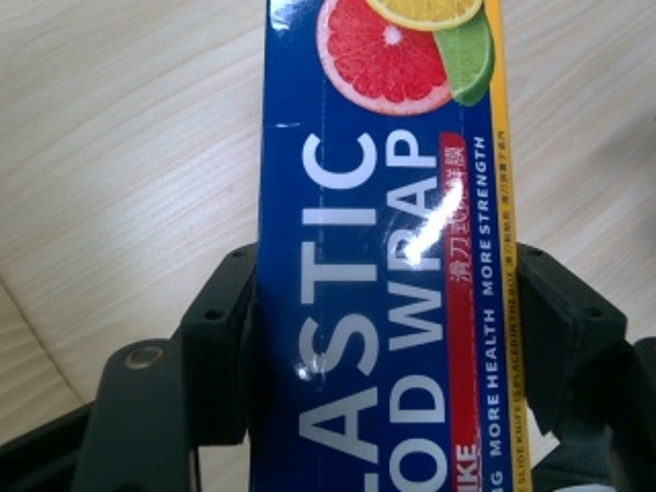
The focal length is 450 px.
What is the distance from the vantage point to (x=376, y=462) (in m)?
0.081

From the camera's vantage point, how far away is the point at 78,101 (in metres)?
0.269

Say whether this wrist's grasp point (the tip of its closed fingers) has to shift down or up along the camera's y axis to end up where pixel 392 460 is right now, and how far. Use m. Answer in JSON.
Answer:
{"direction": "down", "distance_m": 0.032}

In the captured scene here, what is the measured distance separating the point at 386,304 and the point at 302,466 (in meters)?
0.033

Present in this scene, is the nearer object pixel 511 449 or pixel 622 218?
pixel 511 449

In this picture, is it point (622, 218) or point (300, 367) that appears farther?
point (622, 218)

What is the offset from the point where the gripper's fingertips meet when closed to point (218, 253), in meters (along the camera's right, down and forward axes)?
(-0.082, -0.003, 0.171)

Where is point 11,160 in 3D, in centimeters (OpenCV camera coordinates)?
(-18.4, -5.0, 26.3)

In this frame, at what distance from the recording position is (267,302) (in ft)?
0.284

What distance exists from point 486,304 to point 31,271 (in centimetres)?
27.3

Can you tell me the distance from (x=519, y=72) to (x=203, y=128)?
8.91 inches

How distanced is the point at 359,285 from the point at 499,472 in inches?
1.69

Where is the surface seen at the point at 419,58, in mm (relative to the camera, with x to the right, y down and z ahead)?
(20, -41, 96)

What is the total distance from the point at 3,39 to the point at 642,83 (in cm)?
43.9

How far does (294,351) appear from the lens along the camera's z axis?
8.5 cm

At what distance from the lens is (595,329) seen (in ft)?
0.224

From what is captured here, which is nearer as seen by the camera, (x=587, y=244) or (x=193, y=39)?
(x=193, y=39)

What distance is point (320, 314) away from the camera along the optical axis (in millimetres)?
86

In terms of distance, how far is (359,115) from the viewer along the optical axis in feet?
0.306

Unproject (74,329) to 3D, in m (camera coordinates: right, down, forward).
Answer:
(-0.152, 0.050, 0.270)

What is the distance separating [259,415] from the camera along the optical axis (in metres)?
0.083

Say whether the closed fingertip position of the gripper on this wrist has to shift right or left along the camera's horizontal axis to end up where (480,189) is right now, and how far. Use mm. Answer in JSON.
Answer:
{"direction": "right", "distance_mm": 19}

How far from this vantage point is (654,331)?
0.340m

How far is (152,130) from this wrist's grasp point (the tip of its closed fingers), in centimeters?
21.8

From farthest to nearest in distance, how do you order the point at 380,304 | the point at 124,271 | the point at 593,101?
the point at 593,101
the point at 124,271
the point at 380,304

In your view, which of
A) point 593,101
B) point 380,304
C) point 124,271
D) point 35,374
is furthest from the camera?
point 593,101

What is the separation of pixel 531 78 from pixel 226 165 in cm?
22.8
